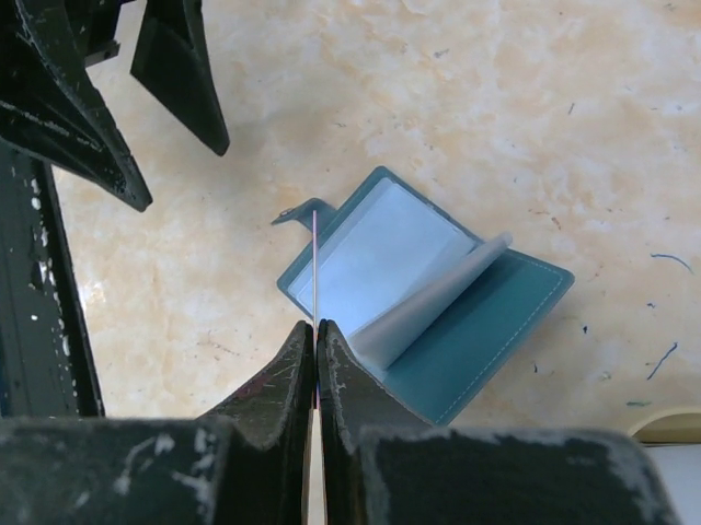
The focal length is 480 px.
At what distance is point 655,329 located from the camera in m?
0.255

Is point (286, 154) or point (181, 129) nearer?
point (286, 154)

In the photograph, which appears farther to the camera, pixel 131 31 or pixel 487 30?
pixel 131 31

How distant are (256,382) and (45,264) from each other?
34.5cm

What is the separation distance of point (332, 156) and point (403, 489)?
0.995ft

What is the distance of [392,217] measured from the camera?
0.292 meters

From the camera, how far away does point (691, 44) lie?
0.928 ft

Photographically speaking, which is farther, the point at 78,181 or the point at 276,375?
the point at 78,181

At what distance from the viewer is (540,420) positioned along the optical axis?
25.8 centimetres

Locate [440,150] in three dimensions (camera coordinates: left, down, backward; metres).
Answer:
(-0.057, -0.071, -0.304)

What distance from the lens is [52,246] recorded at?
14.23 inches

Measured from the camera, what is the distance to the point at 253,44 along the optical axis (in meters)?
0.357

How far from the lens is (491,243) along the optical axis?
0.231 metres

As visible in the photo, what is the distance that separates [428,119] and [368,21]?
0.092m

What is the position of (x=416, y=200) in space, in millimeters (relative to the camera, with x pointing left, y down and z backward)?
(-40, -38, -291)

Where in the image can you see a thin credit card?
[313, 263]

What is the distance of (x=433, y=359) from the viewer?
0.238 m

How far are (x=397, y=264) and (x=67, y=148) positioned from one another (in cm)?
18.7
